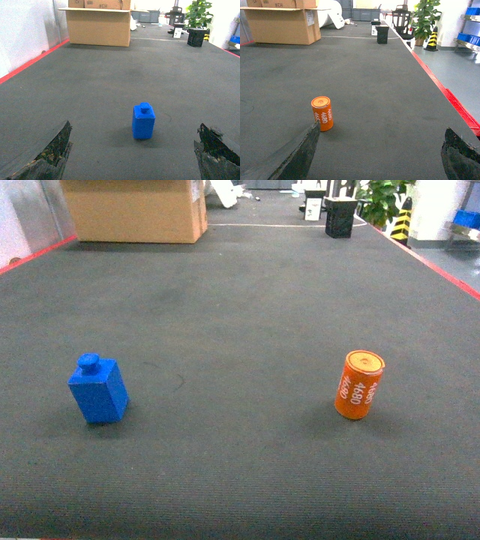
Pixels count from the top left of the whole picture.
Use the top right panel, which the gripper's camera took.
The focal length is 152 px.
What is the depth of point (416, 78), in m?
0.70
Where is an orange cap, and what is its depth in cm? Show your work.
Location: (323, 112)
Opposite edges: (319, 96), (327, 130)
Size in the image = √((327 - 319)² + (130 - 96)²) = 35 px
Physical size ≈ 9.1 cm
Distance from the camera = focal length · physical size / size in the image = 152 · 9.1 / 35 = 39.5 cm
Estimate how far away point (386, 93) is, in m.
0.57
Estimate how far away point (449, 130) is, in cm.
9.5
